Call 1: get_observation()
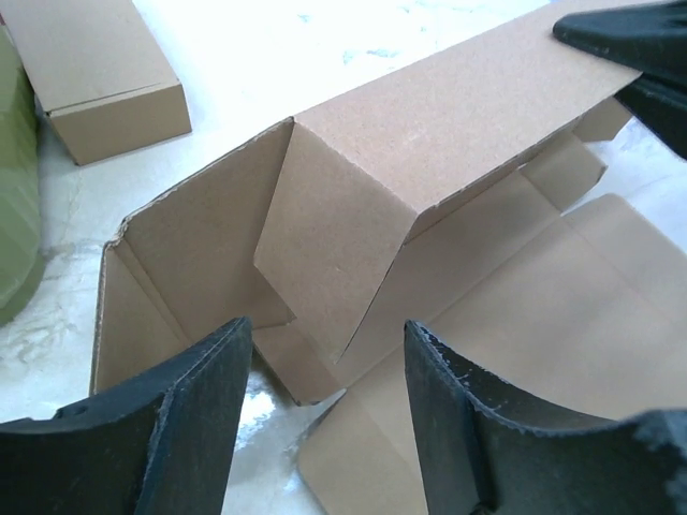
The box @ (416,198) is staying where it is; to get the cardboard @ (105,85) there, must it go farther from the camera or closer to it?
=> closer
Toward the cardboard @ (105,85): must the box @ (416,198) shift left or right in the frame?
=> left
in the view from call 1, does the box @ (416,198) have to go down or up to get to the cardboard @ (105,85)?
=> up
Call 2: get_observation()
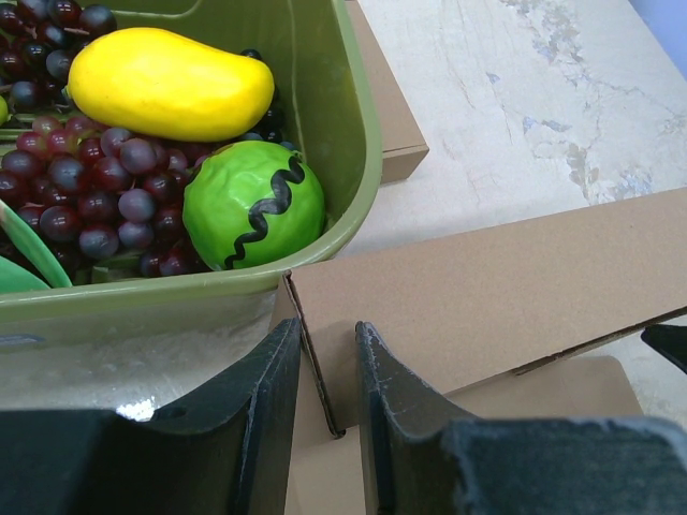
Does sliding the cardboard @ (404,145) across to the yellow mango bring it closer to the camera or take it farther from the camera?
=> closer
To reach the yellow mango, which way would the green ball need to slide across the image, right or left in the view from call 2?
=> left
